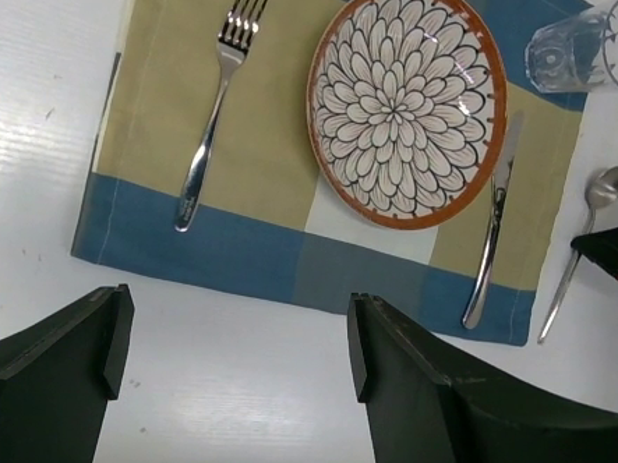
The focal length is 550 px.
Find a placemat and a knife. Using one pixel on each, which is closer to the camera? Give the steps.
Placemat: at (272, 236), depth ≈ 45.5 cm
Knife: at (504, 166), depth ≈ 54.5 cm
Comparison: 45.5 < 54.5
Closer to the camera: placemat
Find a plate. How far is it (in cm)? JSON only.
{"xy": [408, 77], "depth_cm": 48.3}
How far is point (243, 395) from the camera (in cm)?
46.8
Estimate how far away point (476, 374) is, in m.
0.090
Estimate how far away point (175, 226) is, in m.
0.421
